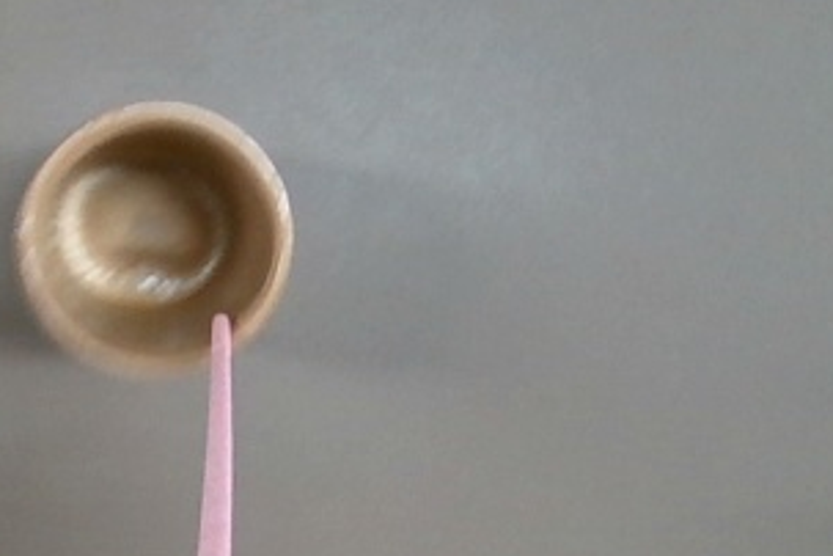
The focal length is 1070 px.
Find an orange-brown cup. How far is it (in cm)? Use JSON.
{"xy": [155, 227], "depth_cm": 41.7}
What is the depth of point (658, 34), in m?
0.44
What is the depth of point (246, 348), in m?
0.44
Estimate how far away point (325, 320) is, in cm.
44.6
